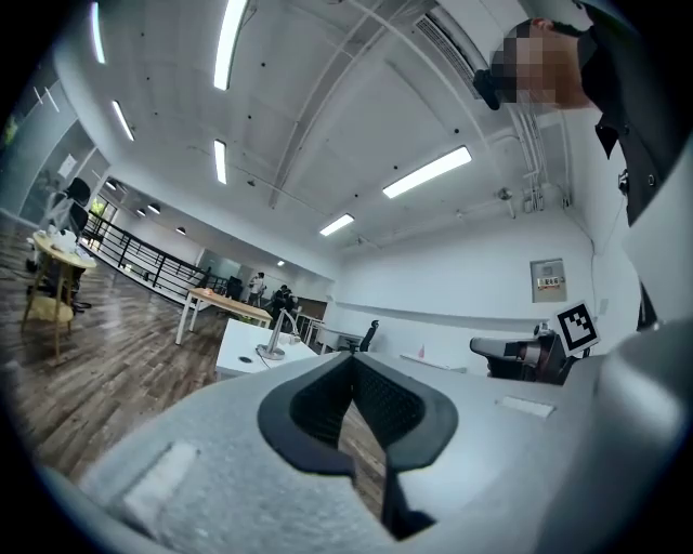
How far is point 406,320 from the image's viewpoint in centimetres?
284.8

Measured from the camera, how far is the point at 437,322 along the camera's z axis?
92.65 inches

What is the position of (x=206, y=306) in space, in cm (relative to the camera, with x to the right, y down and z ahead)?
(-384.1, 97.4, 351.6)

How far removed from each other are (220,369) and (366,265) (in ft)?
13.235

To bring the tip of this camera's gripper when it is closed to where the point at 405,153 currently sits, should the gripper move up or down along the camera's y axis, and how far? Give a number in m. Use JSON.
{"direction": "up", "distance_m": 1.740}

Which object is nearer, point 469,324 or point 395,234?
point 469,324

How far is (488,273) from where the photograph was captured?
1881 millimetres

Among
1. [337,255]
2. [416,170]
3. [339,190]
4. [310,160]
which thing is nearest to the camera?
[416,170]

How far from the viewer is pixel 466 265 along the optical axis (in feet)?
7.244

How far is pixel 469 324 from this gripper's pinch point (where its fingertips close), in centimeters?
261.1

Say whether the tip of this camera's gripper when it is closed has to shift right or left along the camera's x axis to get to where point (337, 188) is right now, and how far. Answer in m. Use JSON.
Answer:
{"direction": "left", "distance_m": 0.239}

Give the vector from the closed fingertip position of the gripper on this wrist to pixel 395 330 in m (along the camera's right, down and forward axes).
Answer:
(0.895, 1.100, 2.853)

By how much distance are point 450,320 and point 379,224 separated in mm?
2465

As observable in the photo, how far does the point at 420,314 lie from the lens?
2.667m

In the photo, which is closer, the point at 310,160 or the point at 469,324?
the point at 469,324

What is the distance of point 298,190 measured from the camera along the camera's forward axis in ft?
11.184

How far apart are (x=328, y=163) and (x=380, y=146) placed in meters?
0.984

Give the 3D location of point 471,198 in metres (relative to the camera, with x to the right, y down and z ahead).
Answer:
(1.932, -1.141, 2.085)

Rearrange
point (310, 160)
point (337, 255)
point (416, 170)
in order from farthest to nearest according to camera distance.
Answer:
point (337, 255), point (310, 160), point (416, 170)

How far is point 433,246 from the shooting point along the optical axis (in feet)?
9.307

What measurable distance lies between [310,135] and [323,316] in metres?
4.665

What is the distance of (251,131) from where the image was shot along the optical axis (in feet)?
7.130

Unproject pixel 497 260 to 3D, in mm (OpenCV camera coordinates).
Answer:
(2095, -149, 1823)

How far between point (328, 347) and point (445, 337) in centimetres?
322.8

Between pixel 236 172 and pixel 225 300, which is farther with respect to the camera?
pixel 236 172

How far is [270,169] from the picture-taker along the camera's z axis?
3026 millimetres

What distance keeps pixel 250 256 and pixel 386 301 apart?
4.579 m
